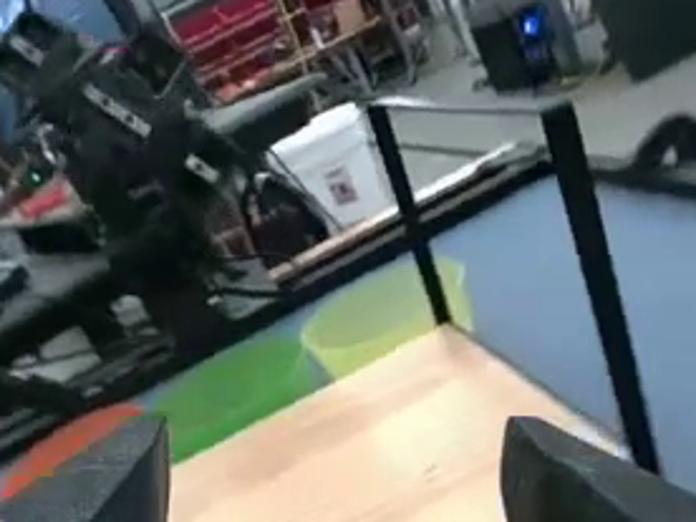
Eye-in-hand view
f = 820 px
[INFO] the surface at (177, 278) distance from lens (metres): 0.781
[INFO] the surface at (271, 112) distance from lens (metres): 1.345
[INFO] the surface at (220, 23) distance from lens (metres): 4.078
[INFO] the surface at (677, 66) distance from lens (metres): 4.119
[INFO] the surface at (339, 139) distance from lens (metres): 3.041
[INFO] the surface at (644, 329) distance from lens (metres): 0.477
